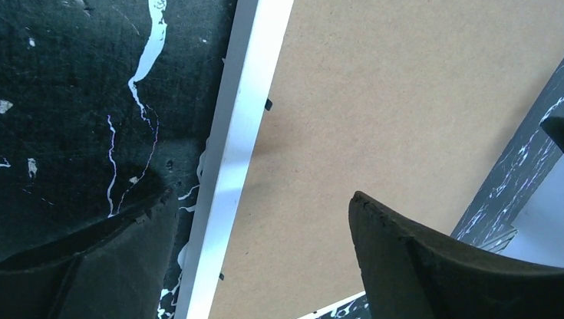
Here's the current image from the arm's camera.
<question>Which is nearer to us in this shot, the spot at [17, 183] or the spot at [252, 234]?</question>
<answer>The spot at [17, 183].</answer>
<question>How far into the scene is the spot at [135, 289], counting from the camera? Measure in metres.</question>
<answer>0.099 m.</answer>
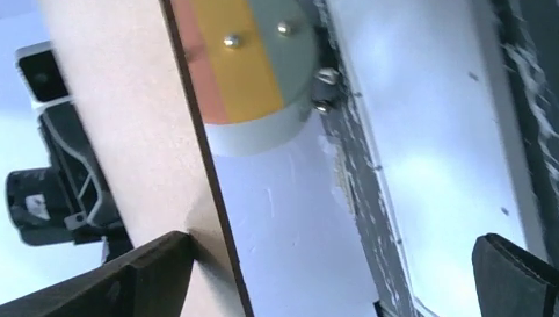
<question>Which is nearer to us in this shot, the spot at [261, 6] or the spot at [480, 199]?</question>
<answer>The spot at [480, 199].</answer>
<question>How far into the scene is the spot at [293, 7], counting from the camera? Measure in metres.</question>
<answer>0.759 m.</answer>
